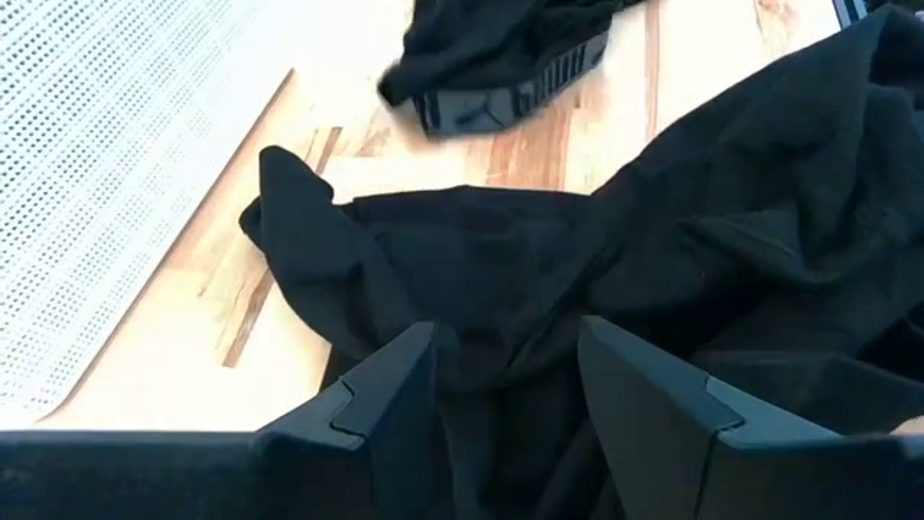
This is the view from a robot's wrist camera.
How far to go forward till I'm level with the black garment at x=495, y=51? about 10.3 inches
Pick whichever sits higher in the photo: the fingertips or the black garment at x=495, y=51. the black garment at x=495, y=51
